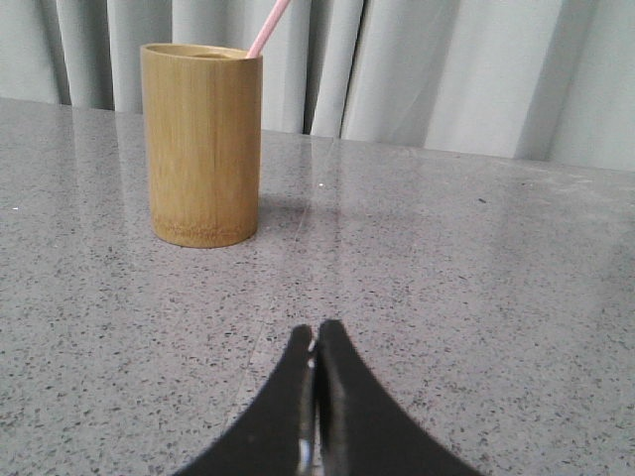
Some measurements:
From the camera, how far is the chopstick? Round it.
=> About 0.31 metres from the camera.
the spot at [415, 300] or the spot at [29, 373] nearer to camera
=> That would be the spot at [29, 373].
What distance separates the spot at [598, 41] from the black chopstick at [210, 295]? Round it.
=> I can't tell, because I don't see any black chopstick.
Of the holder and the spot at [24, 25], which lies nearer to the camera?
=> The closer one is the holder.
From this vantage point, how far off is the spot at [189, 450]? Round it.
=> The camera is 0.19 metres from the spot at [189, 450].
